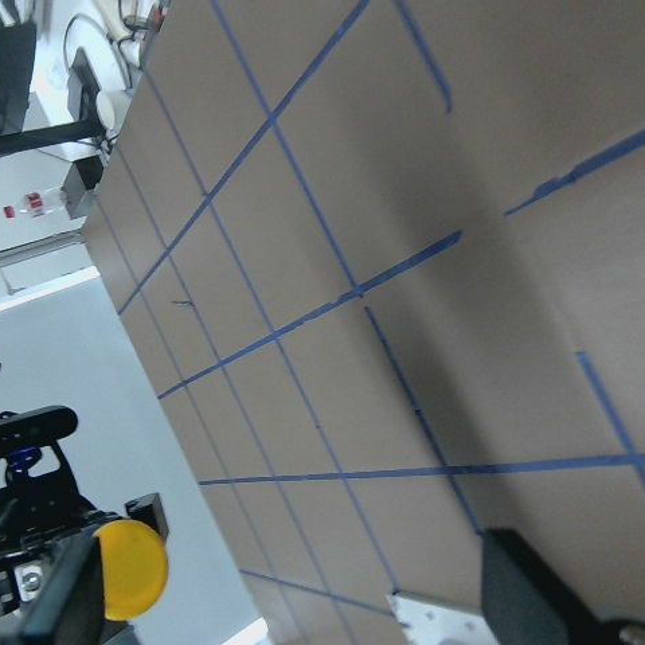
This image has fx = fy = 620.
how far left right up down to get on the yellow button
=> left 6 cm, then down 7 cm
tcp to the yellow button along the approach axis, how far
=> 13 cm
